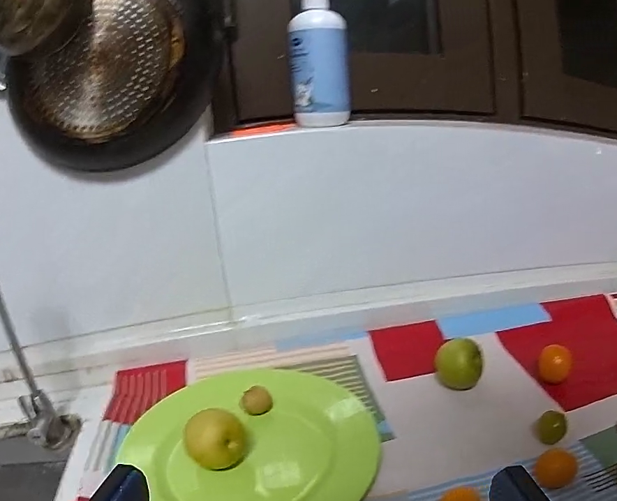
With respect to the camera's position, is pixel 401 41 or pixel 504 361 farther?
pixel 401 41

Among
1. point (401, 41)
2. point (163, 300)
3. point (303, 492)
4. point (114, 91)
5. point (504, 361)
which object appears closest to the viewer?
point (303, 492)

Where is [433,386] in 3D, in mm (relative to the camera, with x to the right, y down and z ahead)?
(125, 132, 398)

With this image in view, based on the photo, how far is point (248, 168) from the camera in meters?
0.44

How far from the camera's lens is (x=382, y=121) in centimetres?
49.7

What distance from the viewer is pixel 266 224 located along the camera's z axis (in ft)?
1.51

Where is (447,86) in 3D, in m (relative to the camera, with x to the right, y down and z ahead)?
(0.175, -0.223, 0.517)

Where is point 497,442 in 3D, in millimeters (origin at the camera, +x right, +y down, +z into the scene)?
(162, 155, 311)

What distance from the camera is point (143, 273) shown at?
45.1cm

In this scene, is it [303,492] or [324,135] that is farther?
[324,135]

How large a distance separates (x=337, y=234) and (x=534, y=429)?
0.945 ft

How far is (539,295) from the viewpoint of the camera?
523 millimetres

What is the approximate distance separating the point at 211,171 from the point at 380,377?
27.5 cm

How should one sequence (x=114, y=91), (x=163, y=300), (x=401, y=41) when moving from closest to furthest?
(x=114, y=91)
(x=163, y=300)
(x=401, y=41)

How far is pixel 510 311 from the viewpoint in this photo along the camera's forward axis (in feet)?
1.65

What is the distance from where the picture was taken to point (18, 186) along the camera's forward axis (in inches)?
15.56

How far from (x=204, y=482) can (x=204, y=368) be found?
161 mm

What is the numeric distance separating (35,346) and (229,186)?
1.015 ft

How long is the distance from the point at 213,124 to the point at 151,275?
18.6 cm

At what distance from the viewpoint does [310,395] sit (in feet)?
1.24

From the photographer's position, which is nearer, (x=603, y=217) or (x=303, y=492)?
(x=303, y=492)

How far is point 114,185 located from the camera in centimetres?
42.0

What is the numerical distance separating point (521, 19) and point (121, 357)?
69.2cm
